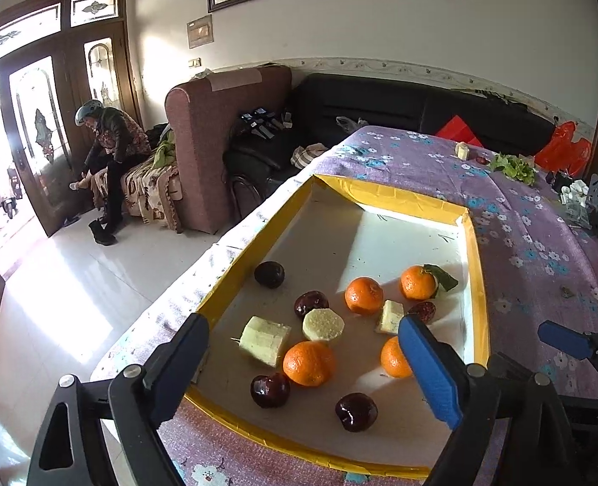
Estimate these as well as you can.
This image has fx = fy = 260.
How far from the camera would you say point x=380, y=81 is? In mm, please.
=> 1335 mm
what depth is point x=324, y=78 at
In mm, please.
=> 1446 mm
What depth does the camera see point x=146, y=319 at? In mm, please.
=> 226 mm
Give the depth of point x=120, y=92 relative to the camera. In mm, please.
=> 2079 mm
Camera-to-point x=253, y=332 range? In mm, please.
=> 185 mm
